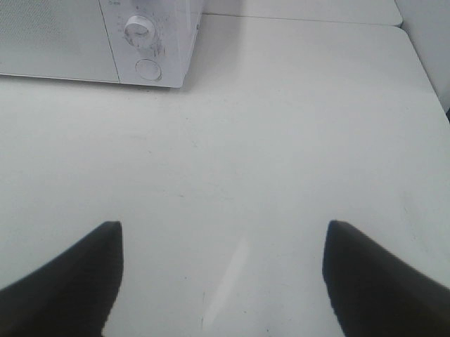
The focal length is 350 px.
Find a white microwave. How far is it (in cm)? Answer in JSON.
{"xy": [116, 41], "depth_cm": 46.8}
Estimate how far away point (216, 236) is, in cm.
38.6
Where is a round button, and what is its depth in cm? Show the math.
Position in the image: (149, 70)
Opposite edges: (136, 67), (161, 72)
Span in pixels = sqrt((161 - 136)^2 + (72 - 67)^2) = 25 px
Real span: about 3.6 cm
Depth = focal length * real span / span in pixels = 350 * 3.6 / 25 = 50.4 cm
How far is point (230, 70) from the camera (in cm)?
57.7
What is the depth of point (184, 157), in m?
0.457
